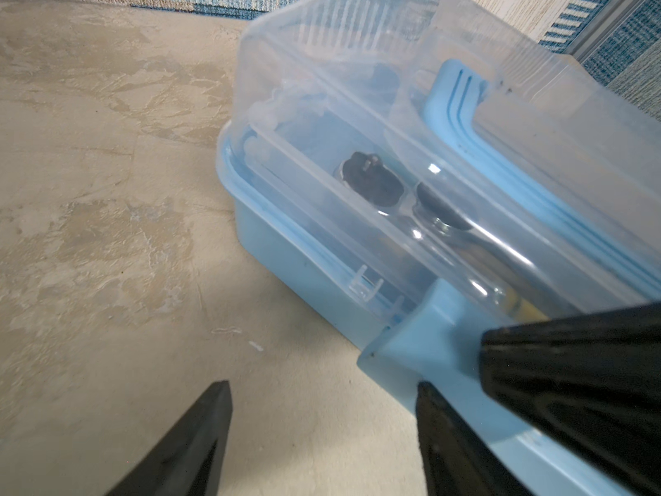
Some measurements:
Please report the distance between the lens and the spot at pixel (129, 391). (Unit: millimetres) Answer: Approximately 141mm
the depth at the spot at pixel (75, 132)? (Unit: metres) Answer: Approximately 0.193m
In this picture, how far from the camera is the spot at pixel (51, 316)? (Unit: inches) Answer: Approximately 5.7in
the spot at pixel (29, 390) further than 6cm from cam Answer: Yes
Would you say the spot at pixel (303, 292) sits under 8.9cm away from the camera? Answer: No
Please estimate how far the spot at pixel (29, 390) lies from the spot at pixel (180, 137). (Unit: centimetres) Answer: Approximately 17.2cm
